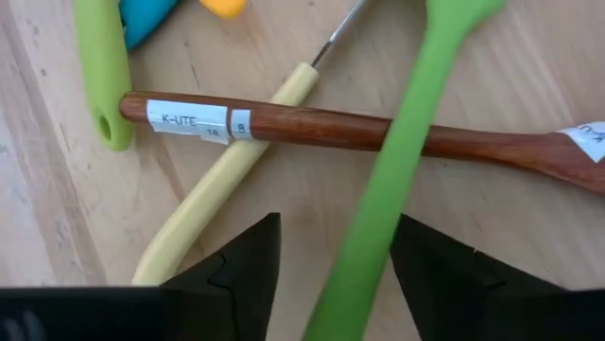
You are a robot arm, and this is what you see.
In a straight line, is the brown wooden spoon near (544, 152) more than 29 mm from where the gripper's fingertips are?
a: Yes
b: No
a
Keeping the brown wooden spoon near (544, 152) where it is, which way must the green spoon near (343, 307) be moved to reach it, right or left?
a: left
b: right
b
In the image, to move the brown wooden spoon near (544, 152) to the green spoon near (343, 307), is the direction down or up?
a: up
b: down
b
